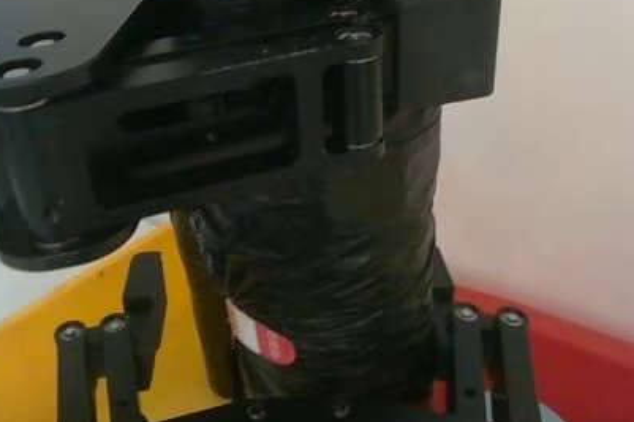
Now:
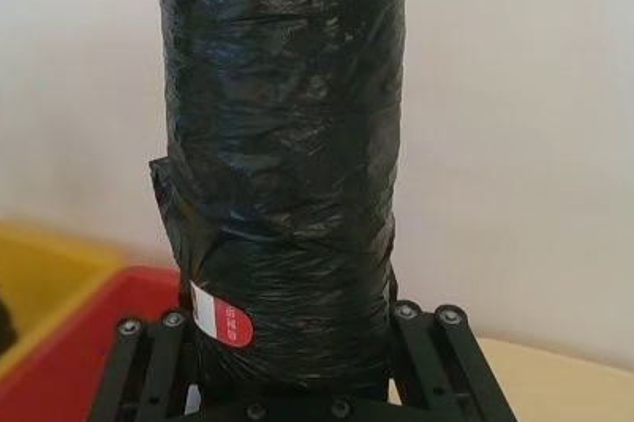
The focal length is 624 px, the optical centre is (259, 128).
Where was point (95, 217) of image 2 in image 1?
hidden
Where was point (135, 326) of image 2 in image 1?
on the gripper
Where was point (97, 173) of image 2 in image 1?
hidden
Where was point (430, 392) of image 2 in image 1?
on the gripper
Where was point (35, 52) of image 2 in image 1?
hidden
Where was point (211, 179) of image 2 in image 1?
on the gripper
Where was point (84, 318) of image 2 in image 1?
hidden
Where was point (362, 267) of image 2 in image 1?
on the gripper
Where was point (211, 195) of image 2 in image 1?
on the gripper
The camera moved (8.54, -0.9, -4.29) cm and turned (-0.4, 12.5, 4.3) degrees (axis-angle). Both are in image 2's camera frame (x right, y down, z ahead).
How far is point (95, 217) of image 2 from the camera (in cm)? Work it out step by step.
In image 1: hidden, so can't triangulate
Estimated depth ≈ 51.1 cm
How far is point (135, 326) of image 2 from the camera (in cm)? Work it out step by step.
In image 1: it moves with the camera, so can't triangulate
Estimated depth ≈ 14.6 cm
